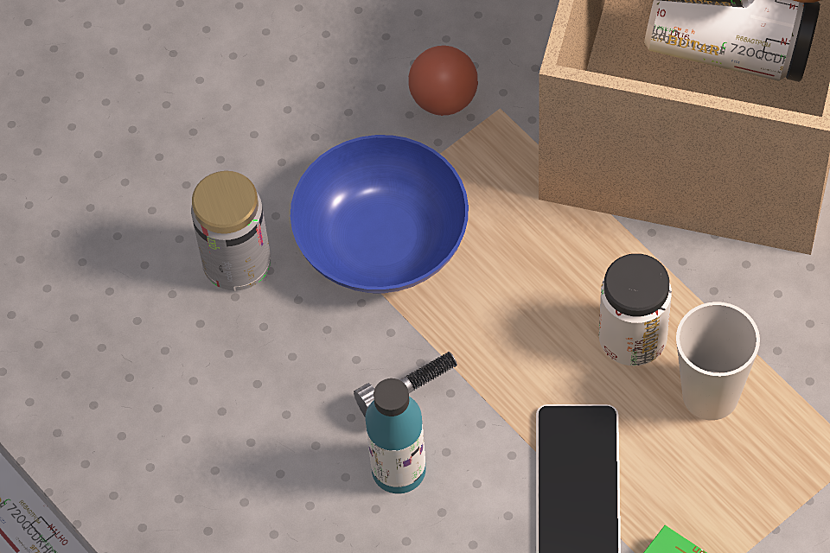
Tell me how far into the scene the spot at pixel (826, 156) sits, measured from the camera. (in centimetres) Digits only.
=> 241
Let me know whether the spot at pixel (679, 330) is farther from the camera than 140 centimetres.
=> Yep.
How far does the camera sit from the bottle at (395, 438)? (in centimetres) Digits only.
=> 237
